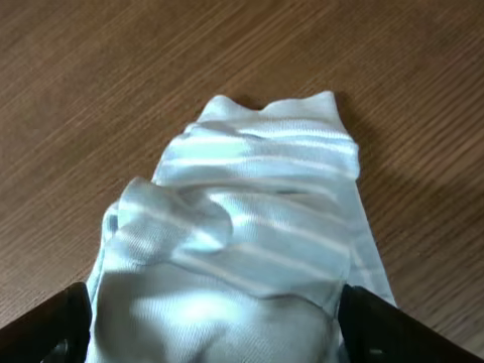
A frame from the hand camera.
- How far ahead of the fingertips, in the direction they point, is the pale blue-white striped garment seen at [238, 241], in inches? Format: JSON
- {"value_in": 0.6}
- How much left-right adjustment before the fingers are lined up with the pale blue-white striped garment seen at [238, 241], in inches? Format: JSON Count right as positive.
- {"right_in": 0.2}
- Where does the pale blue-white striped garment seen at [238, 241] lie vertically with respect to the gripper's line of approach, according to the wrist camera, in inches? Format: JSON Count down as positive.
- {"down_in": -0.4}
